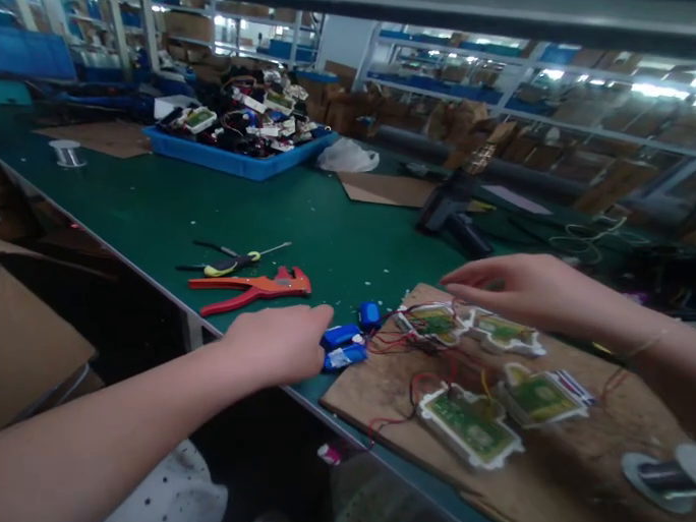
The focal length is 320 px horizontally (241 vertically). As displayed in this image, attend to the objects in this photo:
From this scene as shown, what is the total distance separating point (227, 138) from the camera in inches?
30.87

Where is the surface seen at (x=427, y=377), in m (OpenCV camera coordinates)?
(0.087, 0.176, 0.367)

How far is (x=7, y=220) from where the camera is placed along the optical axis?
52.34 inches

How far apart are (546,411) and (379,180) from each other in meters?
0.874

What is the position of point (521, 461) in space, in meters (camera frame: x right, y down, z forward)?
(0.163, 0.256, 0.319)

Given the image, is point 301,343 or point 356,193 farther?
point 356,193

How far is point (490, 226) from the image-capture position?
0.910 metres

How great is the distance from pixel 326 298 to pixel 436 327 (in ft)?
0.523

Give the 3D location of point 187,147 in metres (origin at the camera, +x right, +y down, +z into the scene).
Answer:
(-0.424, -0.394, 0.795)

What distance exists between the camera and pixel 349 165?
1.013m

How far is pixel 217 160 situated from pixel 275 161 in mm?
148

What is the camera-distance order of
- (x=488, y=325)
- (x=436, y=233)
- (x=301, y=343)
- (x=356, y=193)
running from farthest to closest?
(x=356, y=193), (x=436, y=233), (x=488, y=325), (x=301, y=343)

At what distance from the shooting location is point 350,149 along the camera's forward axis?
3.311ft

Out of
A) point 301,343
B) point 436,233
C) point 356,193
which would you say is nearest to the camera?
point 301,343

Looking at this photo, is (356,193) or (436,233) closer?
(436,233)

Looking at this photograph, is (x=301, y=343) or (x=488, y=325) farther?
(x=488, y=325)

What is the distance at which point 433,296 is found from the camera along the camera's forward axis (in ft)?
1.686

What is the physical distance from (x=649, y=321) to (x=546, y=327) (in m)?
0.056

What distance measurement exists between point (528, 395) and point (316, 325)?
0.895ft

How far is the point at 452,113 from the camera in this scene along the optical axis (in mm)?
4745

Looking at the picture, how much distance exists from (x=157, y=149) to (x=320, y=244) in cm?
65.0

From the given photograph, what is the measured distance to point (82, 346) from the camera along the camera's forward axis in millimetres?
412

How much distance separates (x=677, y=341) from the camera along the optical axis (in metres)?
0.234
